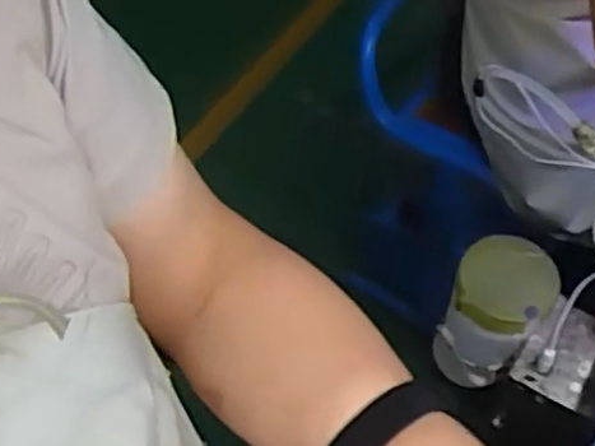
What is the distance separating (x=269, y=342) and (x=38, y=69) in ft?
0.606

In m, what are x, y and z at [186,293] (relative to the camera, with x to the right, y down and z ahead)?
(-0.057, 0.037, 0.420)

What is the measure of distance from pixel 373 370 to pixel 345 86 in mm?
1409

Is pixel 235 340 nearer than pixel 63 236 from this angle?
No

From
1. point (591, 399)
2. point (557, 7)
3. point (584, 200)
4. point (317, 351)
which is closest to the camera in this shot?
point (317, 351)

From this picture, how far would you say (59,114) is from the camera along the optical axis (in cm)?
29.4

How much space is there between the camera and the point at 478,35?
0.879 m

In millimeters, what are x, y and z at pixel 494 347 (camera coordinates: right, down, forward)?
(154, 97, 627)

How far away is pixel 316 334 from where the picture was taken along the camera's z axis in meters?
0.411

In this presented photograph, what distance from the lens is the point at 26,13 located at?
0.289m

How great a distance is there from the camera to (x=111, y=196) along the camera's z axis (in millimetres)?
347

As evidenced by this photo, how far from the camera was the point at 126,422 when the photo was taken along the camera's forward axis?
0.313 metres

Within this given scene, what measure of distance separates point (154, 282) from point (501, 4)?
1.874 feet

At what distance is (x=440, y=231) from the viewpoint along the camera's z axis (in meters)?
1.227

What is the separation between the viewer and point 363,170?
1.743 m

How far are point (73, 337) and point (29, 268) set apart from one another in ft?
0.101

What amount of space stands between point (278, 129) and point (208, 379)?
148.5 centimetres

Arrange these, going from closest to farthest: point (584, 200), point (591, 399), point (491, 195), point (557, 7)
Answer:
point (591, 399) → point (557, 7) → point (584, 200) → point (491, 195)

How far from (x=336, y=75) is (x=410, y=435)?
1.457 meters

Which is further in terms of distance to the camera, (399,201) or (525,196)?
(399,201)

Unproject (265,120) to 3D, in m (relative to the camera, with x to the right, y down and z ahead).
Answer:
(-0.075, -0.243, 1.919)

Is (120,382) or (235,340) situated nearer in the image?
(120,382)

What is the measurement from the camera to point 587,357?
627 millimetres
